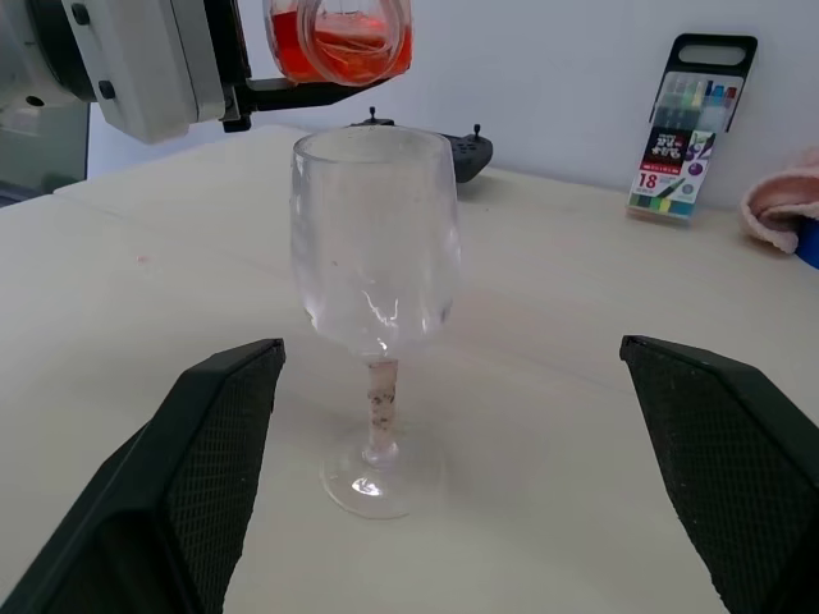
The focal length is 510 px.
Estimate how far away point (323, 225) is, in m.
0.175
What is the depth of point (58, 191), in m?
0.620
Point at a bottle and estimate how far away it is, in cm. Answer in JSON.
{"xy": [353, 44], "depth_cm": 19.0}
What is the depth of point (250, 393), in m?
0.083
